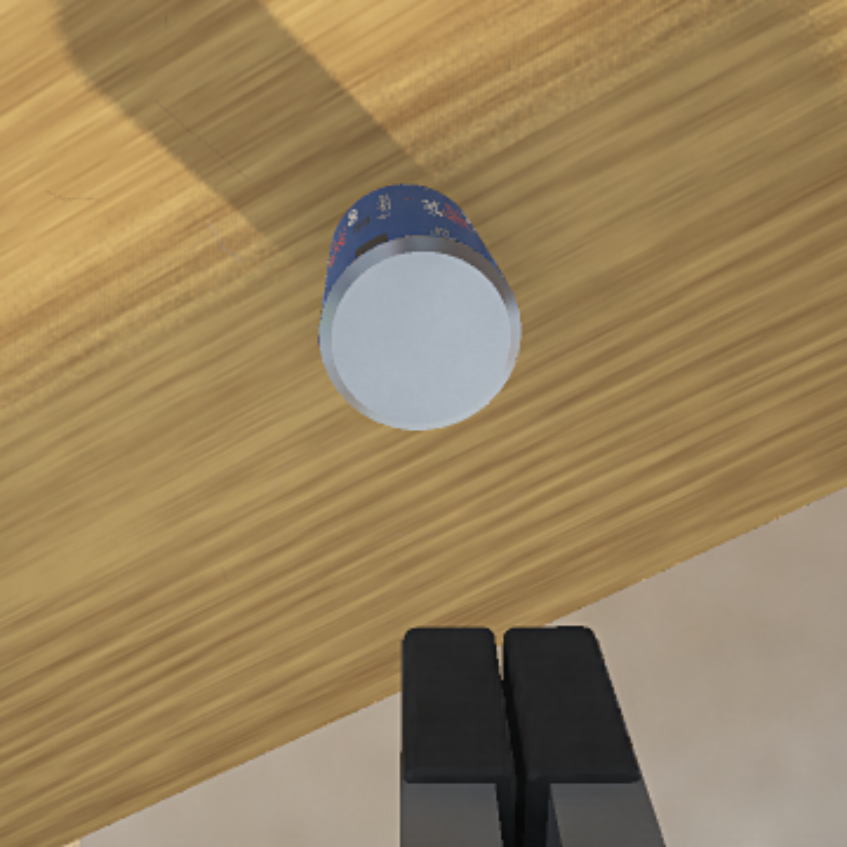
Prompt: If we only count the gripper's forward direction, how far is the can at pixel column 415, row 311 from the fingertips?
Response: About 19.2 cm.

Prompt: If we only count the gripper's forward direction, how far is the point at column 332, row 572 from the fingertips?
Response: About 31.4 cm.

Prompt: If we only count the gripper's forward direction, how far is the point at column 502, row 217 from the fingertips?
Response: About 31.6 cm.

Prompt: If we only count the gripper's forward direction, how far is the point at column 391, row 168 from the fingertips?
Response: About 31.3 cm.

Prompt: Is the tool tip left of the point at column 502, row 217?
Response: Yes.

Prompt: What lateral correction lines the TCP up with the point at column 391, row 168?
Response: Left by 1.8 cm.

